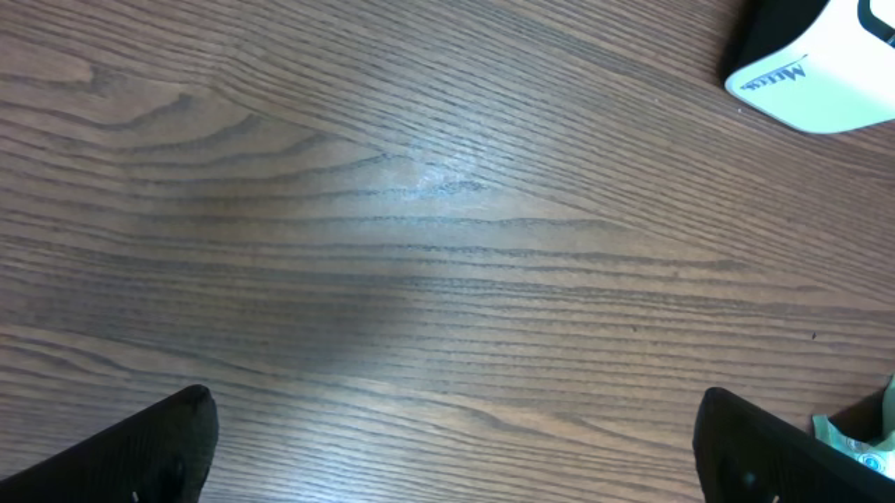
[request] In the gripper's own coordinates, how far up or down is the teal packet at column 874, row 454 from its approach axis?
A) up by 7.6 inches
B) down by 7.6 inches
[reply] B
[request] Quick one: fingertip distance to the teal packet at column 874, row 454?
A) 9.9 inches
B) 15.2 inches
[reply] B
